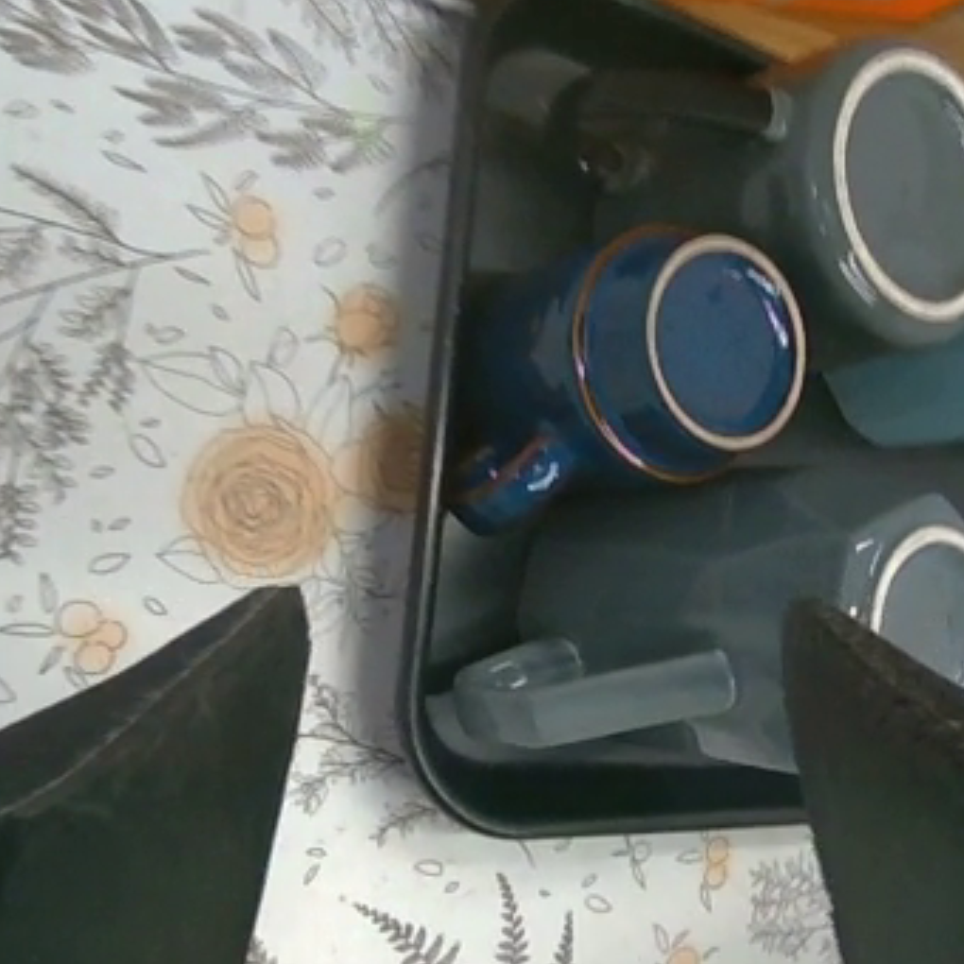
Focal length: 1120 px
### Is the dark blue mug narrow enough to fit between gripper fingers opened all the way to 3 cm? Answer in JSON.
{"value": false}

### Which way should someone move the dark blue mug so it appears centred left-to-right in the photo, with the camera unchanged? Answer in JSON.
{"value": "left"}

